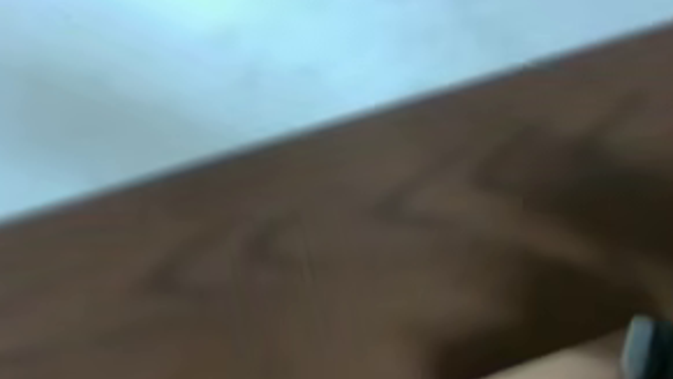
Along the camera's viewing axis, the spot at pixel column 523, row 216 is 64.7 centimetres out.
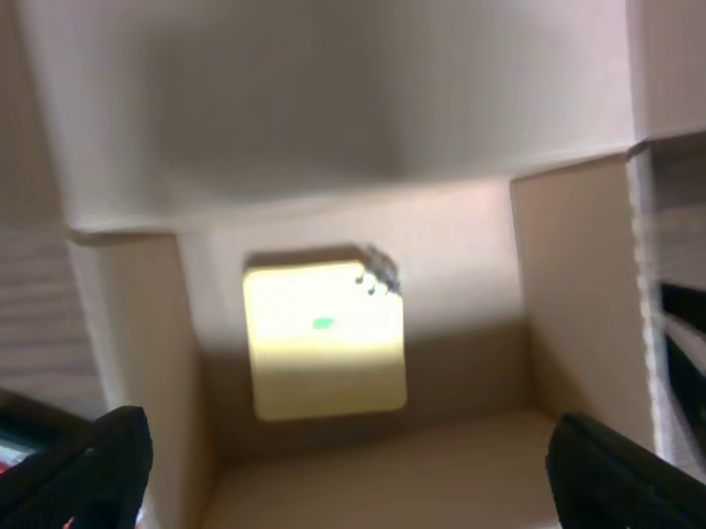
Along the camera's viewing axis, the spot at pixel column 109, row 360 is 15.4 centimetres out.
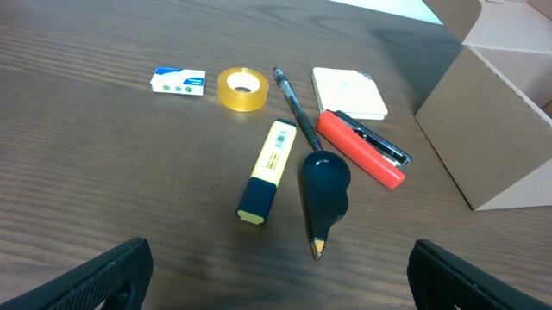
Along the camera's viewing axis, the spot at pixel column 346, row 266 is 21.7 centimetres out.
